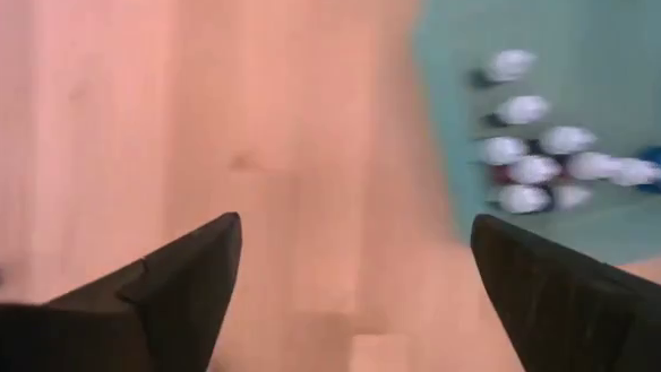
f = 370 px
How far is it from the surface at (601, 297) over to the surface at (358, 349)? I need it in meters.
0.235m
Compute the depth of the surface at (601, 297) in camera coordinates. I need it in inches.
2.5in
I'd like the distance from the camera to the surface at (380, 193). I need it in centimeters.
26.7cm
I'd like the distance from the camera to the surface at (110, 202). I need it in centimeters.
25.4cm
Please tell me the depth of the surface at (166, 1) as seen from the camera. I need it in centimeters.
24.7cm
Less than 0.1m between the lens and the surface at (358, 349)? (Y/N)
N
